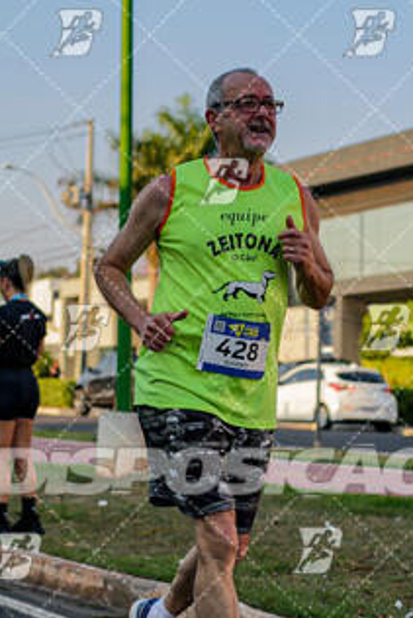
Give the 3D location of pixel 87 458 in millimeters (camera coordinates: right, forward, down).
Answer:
(-1397, 15460, 1751)

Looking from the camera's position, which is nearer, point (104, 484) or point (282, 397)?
point (104, 484)

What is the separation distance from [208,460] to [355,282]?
149 ft

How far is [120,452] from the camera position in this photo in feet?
42.5

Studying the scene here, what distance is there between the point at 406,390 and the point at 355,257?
20707mm

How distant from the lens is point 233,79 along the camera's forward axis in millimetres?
4268

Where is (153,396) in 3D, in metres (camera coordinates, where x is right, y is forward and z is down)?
(-0.17, 4.18, 0.28)

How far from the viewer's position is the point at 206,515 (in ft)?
13.4

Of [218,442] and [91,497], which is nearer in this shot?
[218,442]

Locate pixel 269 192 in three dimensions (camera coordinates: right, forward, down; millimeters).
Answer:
(201, 4264, -372)

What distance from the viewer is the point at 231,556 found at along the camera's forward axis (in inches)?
163

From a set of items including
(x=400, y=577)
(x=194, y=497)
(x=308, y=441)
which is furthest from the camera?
(x=308, y=441)

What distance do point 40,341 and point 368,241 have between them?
139 ft

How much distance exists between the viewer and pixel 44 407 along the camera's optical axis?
3955 centimetres

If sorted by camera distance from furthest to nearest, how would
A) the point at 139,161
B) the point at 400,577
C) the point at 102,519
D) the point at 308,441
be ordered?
the point at 139,161 > the point at 308,441 > the point at 102,519 > the point at 400,577

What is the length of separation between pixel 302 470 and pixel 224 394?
10180 mm

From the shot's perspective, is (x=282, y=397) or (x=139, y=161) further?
(x=139, y=161)

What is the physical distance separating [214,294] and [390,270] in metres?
44.8

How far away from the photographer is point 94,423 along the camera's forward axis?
27850 mm

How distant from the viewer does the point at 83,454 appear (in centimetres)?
1625

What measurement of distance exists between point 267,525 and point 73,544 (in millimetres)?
1577

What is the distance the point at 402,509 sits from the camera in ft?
33.2

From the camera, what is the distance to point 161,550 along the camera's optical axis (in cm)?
807
